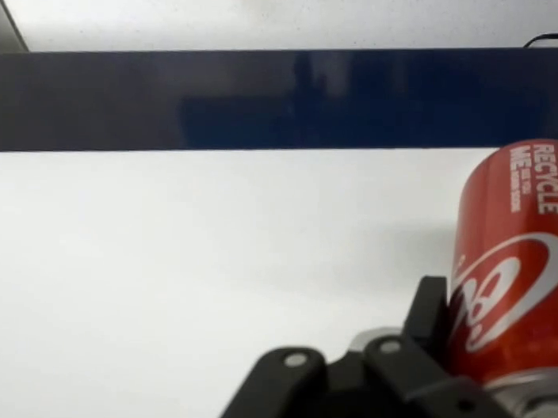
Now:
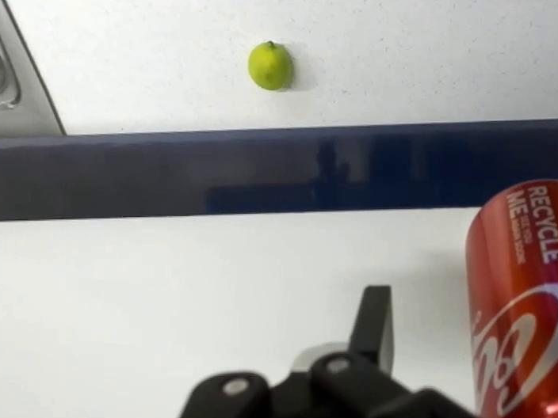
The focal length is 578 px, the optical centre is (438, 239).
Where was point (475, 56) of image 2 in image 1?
out of view
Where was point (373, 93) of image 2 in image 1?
out of view
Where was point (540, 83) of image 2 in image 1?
out of view
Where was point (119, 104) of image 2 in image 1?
[76, 5]
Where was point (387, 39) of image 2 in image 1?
out of view
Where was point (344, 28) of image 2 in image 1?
out of view
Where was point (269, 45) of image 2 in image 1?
out of view
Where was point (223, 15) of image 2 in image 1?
out of view
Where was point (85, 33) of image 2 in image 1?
out of view
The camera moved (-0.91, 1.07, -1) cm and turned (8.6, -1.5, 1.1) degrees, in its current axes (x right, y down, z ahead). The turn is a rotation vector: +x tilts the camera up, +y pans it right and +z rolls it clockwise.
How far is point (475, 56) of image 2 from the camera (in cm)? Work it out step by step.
Same point in image 1: out of view, so can't triangulate
Depth ≈ 83.5 cm
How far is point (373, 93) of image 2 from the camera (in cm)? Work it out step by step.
Same point in image 1: out of view, so can't triangulate
Depth ≈ 86.7 cm
